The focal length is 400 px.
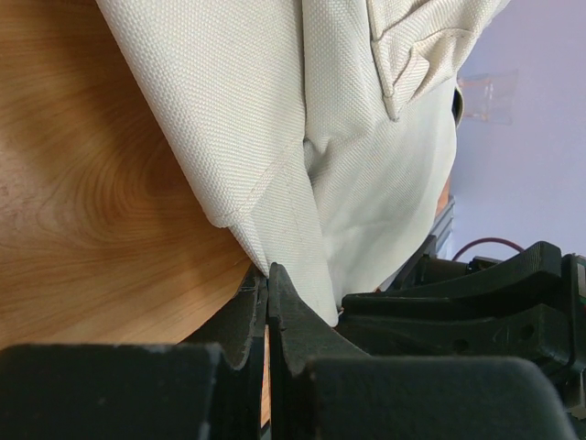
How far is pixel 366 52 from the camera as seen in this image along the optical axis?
0.16 metres

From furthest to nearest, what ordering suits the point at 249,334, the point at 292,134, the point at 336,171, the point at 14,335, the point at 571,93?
1. the point at 571,93
2. the point at 336,171
3. the point at 292,134
4. the point at 14,335
5. the point at 249,334

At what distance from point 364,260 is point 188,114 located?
6.92 inches

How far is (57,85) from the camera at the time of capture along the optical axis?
0.12m

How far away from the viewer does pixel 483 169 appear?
0.75 metres

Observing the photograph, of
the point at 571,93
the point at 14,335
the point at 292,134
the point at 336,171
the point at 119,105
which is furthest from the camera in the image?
the point at 571,93

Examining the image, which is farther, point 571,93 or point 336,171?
point 571,93

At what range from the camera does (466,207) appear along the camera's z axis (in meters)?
0.79

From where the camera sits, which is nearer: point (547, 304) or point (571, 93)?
point (547, 304)

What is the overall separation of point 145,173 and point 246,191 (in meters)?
0.04

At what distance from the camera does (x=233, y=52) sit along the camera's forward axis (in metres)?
0.12

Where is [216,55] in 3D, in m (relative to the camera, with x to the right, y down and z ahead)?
(-0.023, -0.049, 0.118)

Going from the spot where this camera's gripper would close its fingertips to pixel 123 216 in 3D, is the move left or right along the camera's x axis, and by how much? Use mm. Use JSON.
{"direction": "left", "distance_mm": 52}

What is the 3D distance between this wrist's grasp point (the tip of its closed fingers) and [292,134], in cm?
5.7

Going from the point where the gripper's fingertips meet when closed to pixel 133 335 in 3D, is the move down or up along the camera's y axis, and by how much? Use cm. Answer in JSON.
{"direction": "down", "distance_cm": 2.6}

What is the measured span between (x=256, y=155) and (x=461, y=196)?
730 mm

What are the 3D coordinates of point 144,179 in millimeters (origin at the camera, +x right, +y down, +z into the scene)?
(-57, -15, 147)

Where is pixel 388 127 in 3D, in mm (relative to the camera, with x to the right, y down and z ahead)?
(46, -45, 196)

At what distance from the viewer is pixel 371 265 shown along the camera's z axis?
26.6cm

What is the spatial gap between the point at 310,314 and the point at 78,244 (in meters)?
0.08

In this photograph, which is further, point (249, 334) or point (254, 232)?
point (254, 232)

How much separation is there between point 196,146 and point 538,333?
0.494 feet

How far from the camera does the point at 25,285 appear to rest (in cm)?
11.3

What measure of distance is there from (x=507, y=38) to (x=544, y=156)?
209 millimetres

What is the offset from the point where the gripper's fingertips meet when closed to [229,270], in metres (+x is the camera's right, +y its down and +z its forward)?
(-0.023, 0.007, 0.050)

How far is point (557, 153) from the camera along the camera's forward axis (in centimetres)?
68.9

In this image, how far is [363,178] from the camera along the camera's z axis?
207 millimetres
